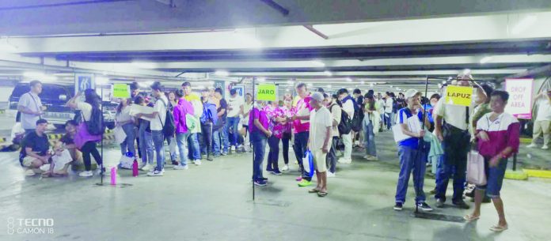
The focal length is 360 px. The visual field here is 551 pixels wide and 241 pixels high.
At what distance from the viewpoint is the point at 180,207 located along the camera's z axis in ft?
17.0

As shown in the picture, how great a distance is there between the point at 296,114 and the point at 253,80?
1424 millimetres

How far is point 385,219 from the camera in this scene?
4.75m

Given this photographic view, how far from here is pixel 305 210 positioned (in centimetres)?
510

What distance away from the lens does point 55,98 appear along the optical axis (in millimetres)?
13500

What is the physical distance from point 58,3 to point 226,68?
8669 mm

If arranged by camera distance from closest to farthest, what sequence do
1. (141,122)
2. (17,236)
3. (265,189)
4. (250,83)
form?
1. (17,236)
2. (265,189)
3. (141,122)
4. (250,83)

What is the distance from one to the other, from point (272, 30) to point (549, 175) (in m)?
6.73

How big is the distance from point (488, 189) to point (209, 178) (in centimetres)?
482

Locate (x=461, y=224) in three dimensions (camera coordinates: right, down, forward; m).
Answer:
(2.38, 1.34, 4.57)

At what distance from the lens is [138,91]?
8508 millimetres

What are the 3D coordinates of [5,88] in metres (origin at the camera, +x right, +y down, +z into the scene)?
(-27.42, -3.22, 36.25)

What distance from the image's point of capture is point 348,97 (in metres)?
8.37

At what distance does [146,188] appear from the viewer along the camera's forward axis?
630 centimetres

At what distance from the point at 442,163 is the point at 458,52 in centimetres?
529

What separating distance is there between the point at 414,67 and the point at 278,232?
1043cm

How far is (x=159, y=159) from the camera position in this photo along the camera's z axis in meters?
7.31

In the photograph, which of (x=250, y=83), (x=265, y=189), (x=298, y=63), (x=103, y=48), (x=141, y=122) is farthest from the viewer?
(x=250, y=83)

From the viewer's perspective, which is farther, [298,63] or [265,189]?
[298,63]

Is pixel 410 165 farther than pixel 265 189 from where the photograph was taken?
No

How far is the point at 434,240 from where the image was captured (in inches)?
159

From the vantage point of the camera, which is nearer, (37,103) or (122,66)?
(37,103)

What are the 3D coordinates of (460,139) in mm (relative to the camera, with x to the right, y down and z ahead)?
(2699, 277, 5203)
